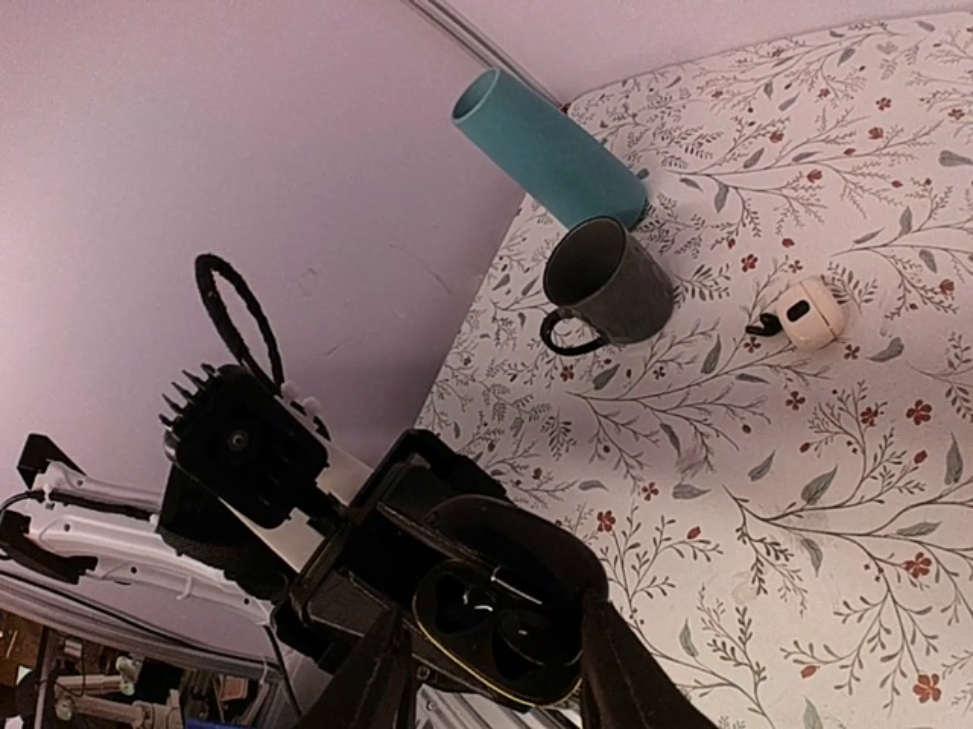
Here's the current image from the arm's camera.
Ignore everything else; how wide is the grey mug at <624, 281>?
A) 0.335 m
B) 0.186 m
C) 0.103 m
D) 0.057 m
C
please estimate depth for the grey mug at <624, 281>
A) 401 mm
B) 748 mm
A
